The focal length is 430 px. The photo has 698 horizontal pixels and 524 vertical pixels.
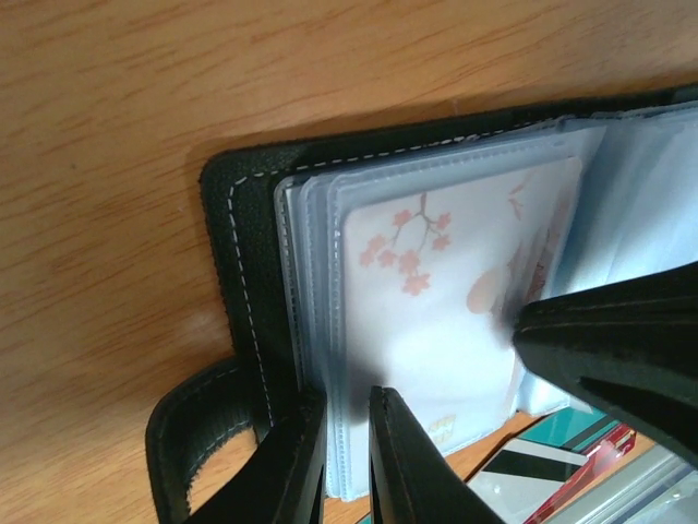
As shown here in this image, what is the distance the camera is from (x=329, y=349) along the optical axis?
0.086m

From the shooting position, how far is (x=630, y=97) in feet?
0.315

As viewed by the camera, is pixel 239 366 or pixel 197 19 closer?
pixel 197 19

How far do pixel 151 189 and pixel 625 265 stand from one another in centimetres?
11.3

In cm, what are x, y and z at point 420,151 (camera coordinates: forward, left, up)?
(7.6, -1.3, 1.9)

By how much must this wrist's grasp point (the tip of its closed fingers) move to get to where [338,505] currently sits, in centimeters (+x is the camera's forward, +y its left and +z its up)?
(4.1, 0.3, -4.6)

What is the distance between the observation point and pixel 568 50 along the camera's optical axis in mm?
83

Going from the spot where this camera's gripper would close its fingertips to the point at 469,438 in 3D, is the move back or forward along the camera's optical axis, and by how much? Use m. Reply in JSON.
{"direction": "forward", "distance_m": 0.033}

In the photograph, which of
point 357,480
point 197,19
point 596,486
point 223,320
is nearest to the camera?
point 197,19

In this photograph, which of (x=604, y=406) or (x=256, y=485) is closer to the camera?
(x=256, y=485)

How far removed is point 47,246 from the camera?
6.1 cm

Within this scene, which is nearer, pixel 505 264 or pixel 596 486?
pixel 505 264

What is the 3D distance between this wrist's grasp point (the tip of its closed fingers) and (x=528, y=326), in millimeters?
46

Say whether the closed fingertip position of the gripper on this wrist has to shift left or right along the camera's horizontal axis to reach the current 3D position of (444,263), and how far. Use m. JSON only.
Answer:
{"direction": "right", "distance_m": 0.019}

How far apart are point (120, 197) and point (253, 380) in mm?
45

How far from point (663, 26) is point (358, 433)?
0.369 ft

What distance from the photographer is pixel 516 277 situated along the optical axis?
9.8 cm

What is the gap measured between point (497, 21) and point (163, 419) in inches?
3.65

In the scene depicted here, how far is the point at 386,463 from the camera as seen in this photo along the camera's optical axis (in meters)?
0.067

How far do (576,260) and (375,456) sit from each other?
0.222 ft

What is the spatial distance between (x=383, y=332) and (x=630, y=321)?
46mm

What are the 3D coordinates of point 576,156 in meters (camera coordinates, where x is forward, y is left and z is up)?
(0.088, -0.048, 0.021)

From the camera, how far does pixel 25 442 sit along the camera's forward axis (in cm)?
7.6

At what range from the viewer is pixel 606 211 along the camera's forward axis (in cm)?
9.7

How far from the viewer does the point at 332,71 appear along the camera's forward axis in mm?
66

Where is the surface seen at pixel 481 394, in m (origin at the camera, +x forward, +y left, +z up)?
(0.118, -0.038, -0.038)

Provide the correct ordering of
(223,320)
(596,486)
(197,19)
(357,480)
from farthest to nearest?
(596,486) → (357,480) → (223,320) → (197,19)
